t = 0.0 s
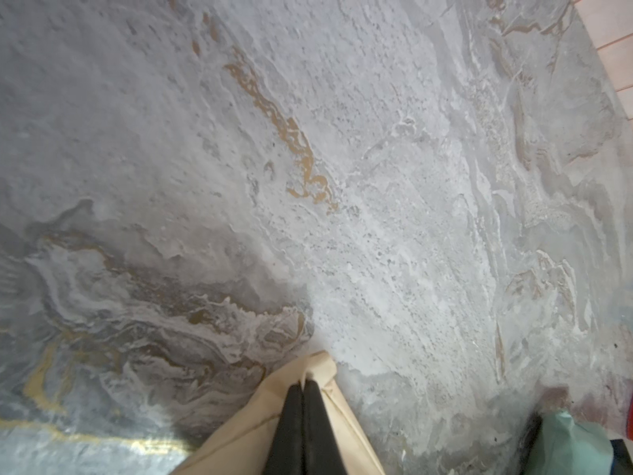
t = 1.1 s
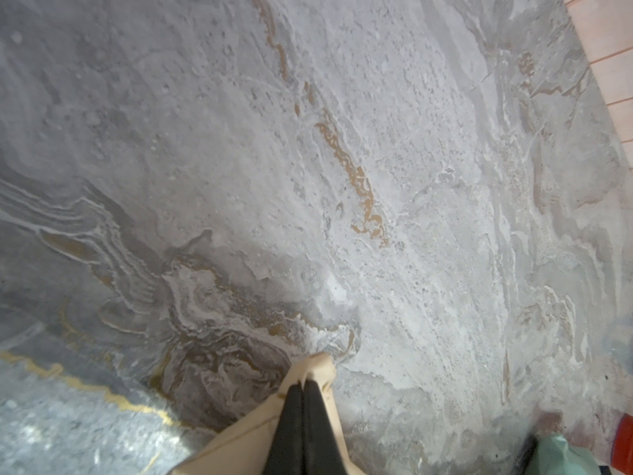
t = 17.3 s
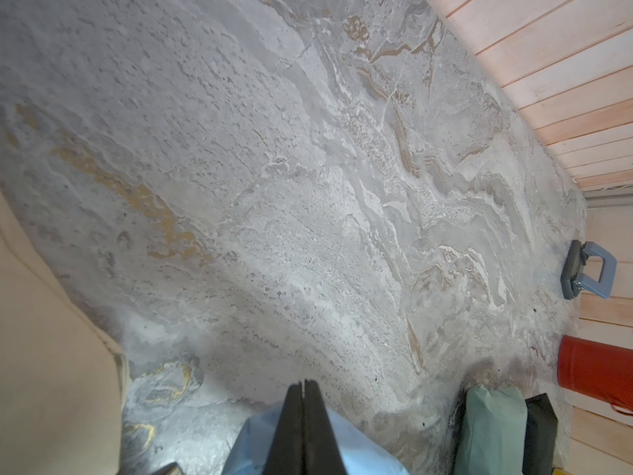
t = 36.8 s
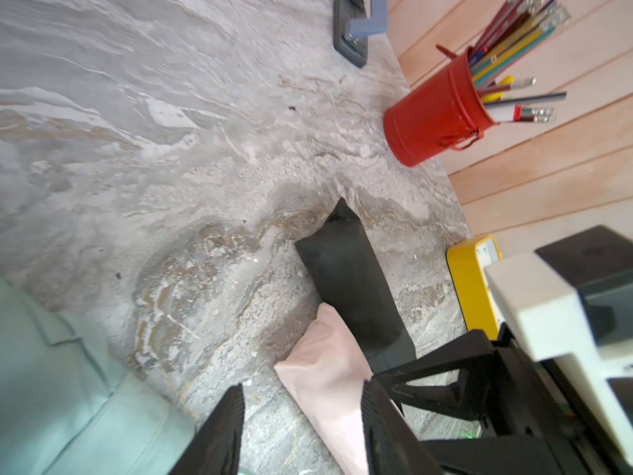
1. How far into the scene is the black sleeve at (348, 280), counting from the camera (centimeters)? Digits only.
23.2
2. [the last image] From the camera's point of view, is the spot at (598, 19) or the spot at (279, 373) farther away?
spot at (598, 19)
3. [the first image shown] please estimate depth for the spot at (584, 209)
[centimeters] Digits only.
28.6
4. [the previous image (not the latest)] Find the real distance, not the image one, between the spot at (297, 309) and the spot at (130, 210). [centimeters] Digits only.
10.1
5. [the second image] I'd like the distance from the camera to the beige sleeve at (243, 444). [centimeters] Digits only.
8.0
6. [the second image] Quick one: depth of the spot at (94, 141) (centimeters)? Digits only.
8.2
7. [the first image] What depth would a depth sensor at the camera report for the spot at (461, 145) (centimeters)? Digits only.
17.6
